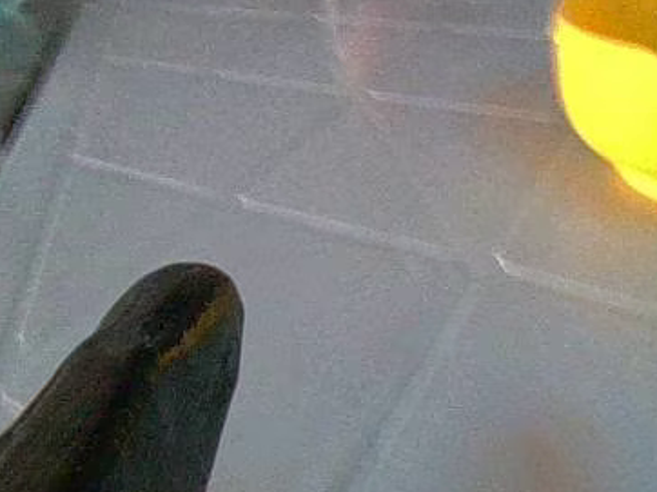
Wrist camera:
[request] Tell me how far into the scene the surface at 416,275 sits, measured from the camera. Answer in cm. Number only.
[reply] 22.4
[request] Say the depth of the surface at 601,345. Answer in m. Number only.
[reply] 0.181
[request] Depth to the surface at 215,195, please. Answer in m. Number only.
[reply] 0.296
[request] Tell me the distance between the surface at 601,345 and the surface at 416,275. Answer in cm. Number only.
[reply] 6.3
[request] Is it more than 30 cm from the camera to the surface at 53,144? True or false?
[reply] true
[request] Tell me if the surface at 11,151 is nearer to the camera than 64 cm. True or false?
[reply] true
